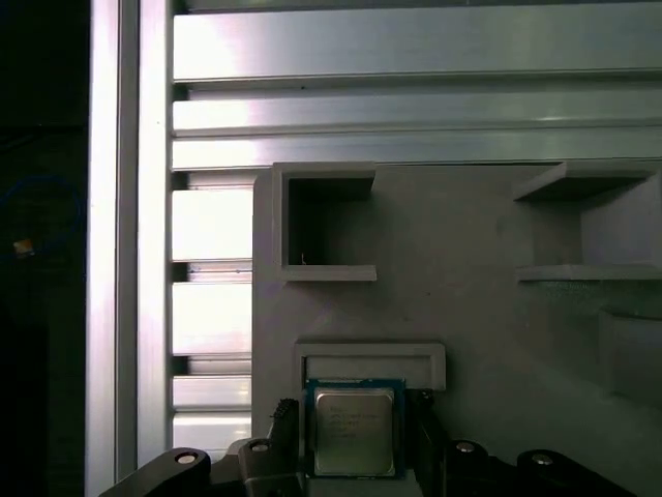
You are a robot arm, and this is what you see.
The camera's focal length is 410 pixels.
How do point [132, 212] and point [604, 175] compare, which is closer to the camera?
point [604, 175]
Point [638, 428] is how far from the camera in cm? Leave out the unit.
16.3
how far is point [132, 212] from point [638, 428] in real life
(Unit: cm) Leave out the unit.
23.0
